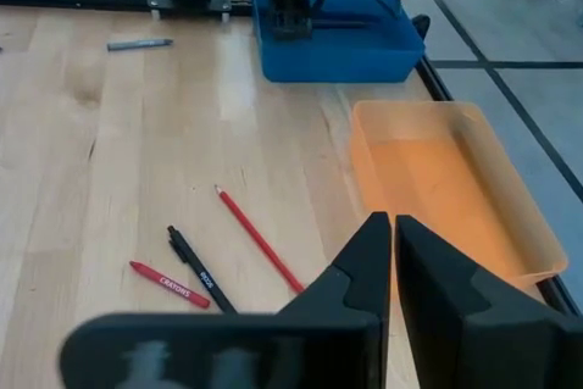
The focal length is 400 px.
- Measure the gap from the fingertips to the red pencil at pixel (225,198).
- Approx. 36.9 centimeters
- In which direction and by how much should the end effector translate sideways to align with the black pen at pixel (179,244)?
- 18.1 centimeters to the left
- how far forward along the approach axis is the black pen at pixel (179,244) relative to the finger tips
- Approx. 24.9 centimeters
- To point directly at the black pen at pixel (179,244), which way does the arm need to shift in the wrist camera view, upward or downward?
- Down
